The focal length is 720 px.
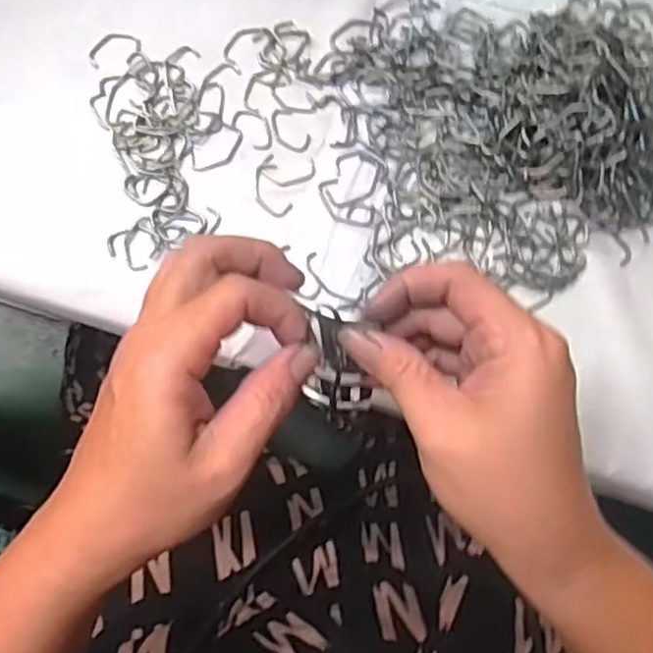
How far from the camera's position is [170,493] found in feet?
0.830

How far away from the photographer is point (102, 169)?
0.423m

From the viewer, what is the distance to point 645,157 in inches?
15.63

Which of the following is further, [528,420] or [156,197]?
[156,197]

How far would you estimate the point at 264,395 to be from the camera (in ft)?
0.892

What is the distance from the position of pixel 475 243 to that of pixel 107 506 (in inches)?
9.94

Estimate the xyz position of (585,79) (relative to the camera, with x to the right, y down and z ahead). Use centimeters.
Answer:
(14.6, -14.0, 39.4)

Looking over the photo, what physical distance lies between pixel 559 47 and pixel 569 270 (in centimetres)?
13.0

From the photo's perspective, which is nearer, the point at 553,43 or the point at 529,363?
the point at 529,363

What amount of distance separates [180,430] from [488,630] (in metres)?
0.222

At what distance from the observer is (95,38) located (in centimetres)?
43.7

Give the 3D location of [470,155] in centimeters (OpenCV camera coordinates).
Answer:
(8.5, -10.2, 41.7)

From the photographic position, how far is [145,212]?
0.418 meters

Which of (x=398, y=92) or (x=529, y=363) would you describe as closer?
(x=529, y=363)

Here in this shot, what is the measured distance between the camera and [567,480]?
0.259 metres

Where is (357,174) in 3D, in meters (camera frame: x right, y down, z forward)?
(0.019, -0.091, 0.419)

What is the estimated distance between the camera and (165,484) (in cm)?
25.2

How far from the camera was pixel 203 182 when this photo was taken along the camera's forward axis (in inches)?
16.60

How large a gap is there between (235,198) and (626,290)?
23.2cm

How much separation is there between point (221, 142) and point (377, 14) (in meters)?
0.129
